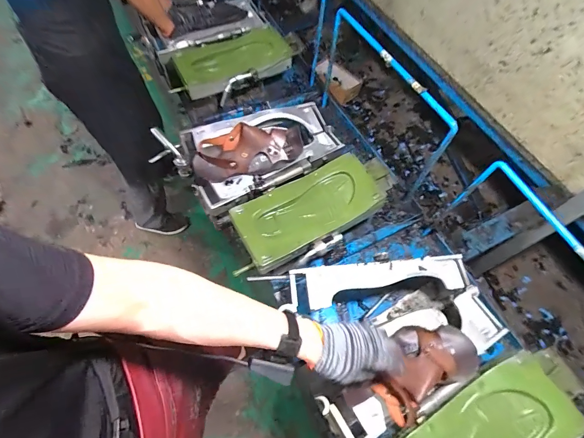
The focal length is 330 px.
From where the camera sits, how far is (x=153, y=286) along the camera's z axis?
15.41 inches

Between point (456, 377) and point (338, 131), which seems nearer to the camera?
point (456, 377)

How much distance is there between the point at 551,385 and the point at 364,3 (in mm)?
1775

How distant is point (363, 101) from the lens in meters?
2.236

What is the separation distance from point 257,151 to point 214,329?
540mm

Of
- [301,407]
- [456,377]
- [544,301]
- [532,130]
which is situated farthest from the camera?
[544,301]

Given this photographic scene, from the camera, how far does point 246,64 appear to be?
1.168 m

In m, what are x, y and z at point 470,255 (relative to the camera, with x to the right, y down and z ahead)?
(0.612, 0.126, 1.116)

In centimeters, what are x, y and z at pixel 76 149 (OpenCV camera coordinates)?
(-130.4, -42.3, 197.6)

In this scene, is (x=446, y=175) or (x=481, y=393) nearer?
(x=481, y=393)

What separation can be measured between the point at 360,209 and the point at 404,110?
1697 millimetres

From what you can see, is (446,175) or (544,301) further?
(446,175)

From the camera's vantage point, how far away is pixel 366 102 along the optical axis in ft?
7.396

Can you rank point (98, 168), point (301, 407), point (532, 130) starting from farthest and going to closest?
point (98, 168) > point (301, 407) > point (532, 130)

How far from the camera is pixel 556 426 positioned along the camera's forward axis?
62.0 centimetres

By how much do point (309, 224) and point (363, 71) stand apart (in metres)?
1.871

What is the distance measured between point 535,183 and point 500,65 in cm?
50.2

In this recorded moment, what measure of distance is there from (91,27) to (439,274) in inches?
48.06

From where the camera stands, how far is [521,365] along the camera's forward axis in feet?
2.183

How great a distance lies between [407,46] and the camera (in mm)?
1705

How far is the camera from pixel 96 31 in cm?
101.4

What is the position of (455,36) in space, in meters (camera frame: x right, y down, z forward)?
(0.706, -0.786, 1.406)

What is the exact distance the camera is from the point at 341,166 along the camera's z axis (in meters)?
0.891
